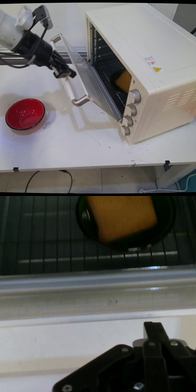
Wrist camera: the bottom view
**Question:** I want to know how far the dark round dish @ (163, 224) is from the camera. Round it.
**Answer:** ~43 centimeters

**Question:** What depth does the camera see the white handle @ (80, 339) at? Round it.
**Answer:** ~42 centimeters

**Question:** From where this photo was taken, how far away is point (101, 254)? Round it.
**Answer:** ~47 centimeters

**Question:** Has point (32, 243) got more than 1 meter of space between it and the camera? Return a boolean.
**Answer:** False

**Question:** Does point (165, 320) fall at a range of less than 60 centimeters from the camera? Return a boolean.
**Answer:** True

